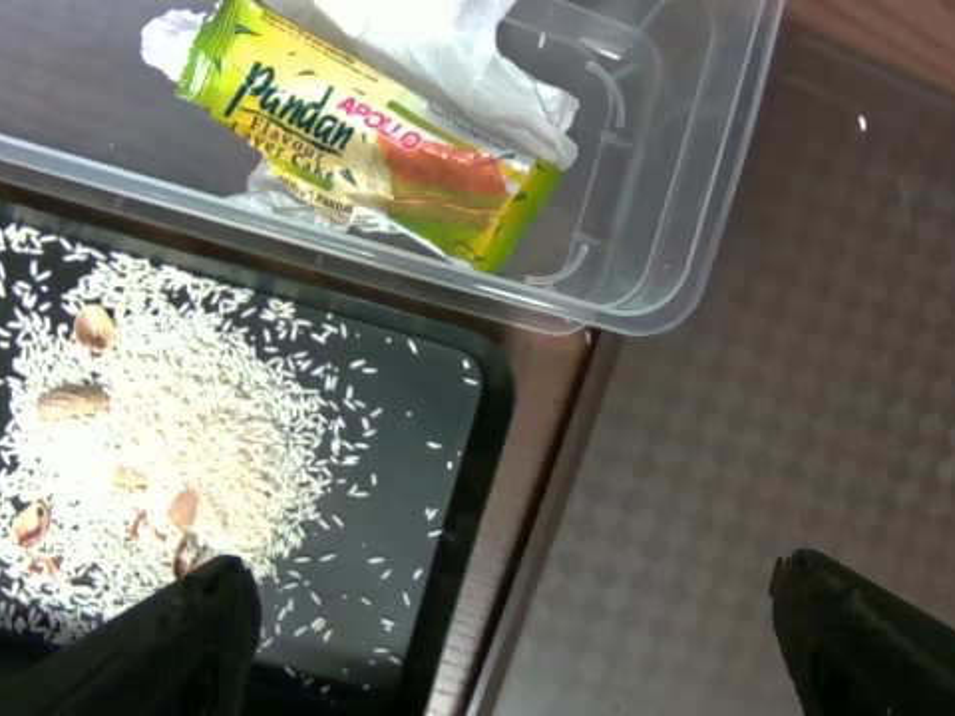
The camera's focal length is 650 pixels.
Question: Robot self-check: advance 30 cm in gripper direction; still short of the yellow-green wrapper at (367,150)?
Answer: No.

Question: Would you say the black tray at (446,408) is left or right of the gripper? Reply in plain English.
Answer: To grasp the black tray at (446,408), the jaws have to slide left.

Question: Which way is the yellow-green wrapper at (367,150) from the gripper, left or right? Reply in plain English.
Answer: Relative to the end effector, the yellow-green wrapper at (367,150) falls on the left.

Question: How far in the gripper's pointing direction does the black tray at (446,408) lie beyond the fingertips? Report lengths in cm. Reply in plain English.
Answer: The forward distance from the fingertips along the tool axis to the black tray at (446,408) is 18 cm.

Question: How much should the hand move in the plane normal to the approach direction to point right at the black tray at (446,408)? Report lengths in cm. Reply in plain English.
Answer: To center the black tray at (446,408) on the tool axis, the gripper moves 3 cm left and 7 cm down.

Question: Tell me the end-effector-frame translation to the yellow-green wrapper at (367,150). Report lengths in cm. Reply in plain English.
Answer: Using the gripper's own axes, the move from the fingertips to the yellow-green wrapper at (367,150) is 5 cm left, 4 cm up and 19 cm forward.

